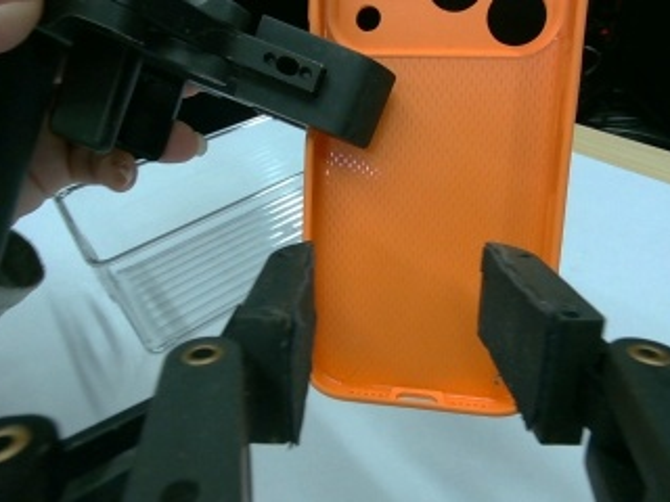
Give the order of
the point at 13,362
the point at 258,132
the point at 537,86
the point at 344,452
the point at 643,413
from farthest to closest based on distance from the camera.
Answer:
the point at 258,132
the point at 13,362
the point at 344,452
the point at 537,86
the point at 643,413

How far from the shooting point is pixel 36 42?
0.136 m

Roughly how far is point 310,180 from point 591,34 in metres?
2.010

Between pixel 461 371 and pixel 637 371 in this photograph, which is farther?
pixel 461 371

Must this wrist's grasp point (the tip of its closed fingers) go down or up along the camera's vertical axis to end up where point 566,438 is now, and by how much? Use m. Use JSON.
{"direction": "down", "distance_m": 0.025}

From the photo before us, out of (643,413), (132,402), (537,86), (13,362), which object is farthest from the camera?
(13,362)

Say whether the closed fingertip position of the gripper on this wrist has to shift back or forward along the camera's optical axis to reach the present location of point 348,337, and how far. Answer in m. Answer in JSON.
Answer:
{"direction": "forward", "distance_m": 0.032}

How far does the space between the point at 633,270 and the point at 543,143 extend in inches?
8.30

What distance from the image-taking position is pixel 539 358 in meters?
0.072

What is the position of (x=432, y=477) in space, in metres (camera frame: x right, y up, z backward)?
(0.044, -0.101, -0.200)

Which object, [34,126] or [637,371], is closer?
[637,371]

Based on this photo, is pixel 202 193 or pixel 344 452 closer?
pixel 344 452

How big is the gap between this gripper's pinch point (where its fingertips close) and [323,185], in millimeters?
42

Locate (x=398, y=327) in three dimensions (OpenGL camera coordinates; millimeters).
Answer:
(20, -24, -140)

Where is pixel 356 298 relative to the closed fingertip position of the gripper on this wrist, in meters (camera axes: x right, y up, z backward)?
(-0.008, -0.008, -0.030)

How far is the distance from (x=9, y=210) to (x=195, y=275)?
17.7 centimetres

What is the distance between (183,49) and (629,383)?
0.122 meters

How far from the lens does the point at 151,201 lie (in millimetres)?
408

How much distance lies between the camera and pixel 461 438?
0.698ft

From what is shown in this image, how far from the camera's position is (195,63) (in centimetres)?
12.1

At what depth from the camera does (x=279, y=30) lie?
0.122 meters

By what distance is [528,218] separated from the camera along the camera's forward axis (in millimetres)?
127

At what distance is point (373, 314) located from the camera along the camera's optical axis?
141 mm

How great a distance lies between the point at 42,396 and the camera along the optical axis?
261mm

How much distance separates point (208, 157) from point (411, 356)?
37.5cm

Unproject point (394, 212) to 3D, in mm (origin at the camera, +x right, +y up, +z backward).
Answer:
(18, 12, -136)

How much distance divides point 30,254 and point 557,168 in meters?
0.193
